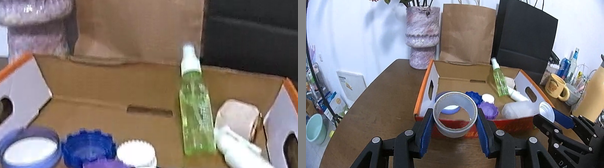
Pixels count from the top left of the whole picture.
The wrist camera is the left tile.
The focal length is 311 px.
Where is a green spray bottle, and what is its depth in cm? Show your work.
Pixel: (196, 109)
Edge pixels: (178, 101), (209, 98)
Apparent span = √((209 − 178)² + (101 − 98)²) = 31 px
Physical span ≈ 3.2 cm
Depth = focal length × physical span / apparent span = 311 × 3.2 / 31 = 32.1 cm
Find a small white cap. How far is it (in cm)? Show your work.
Pixel: (135, 155)
Edge pixels: (116, 153), (155, 153)
Apparent span = 155 − 116 = 39 px
Physical span ≈ 3.7 cm
Depth = focal length × physical span / apparent span = 311 × 3.7 / 39 = 29.5 cm
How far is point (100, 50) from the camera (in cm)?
46.0
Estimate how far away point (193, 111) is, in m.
0.309
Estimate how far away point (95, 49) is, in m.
0.463
